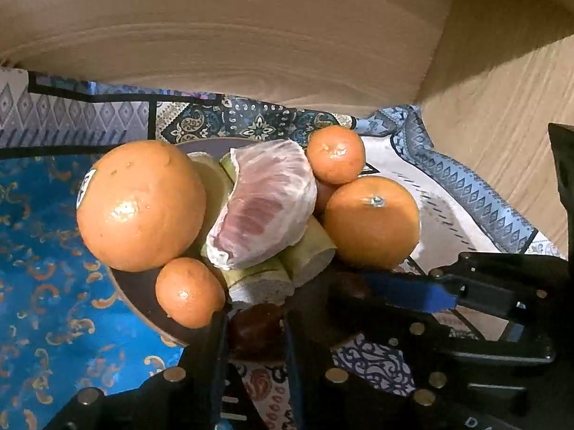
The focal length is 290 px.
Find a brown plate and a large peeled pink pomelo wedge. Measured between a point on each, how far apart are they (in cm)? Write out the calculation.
Brown plate: at (137, 286), depth ~ 13.8 cm
Large peeled pink pomelo wedge: at (267, 210), depth ~ 13.5 cm
Difference across the image ~ 7.6 cm
Depth difference = 13.8 - 13.5 = 0.3 cm
Total distance = sqrt(difference across the image**2 + depth difference**2) = sqrt(7.6**2 + 0.3**2) = 7.6 cm
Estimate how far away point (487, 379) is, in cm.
7.1
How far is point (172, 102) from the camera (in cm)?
23.7
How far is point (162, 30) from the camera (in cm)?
19.7
